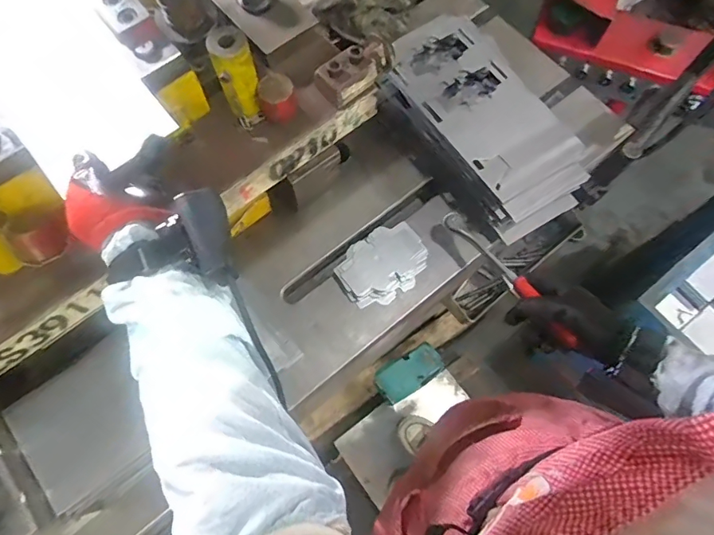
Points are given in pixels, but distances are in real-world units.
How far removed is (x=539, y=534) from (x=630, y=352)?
11.34 inches

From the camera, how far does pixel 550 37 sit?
3.589 ft

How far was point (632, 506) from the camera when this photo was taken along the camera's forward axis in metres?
0.227

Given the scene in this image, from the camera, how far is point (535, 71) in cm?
72.6

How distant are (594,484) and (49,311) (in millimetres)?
503

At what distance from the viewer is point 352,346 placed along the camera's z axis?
587mm

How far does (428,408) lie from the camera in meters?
1.365

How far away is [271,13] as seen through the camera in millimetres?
577

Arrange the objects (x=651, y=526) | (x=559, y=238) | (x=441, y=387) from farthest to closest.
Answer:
(x=441, y=387) → (x=559, y=238) → (x=651, y=526)

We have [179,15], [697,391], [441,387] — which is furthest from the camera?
[441,387]

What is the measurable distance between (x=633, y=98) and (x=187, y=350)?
1231mm

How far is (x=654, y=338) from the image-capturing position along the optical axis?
458 mm

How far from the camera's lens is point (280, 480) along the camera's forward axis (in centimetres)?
27.0

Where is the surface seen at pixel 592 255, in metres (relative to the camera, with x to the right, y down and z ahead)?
(0.912, -0.045, 1.799)

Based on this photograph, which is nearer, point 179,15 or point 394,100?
point 179,15

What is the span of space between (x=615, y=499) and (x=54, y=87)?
0.564 metres

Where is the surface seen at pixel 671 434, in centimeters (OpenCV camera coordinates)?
(17.2, 9.1, 25.4)

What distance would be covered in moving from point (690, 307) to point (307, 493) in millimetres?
1385

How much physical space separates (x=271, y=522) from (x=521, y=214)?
1.576 ft

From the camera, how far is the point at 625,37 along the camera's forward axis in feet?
3.478

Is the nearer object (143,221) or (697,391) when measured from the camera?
(143,221)

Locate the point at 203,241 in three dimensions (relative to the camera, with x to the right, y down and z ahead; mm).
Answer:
(-110, -19, 333)

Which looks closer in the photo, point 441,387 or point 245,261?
point 245,261
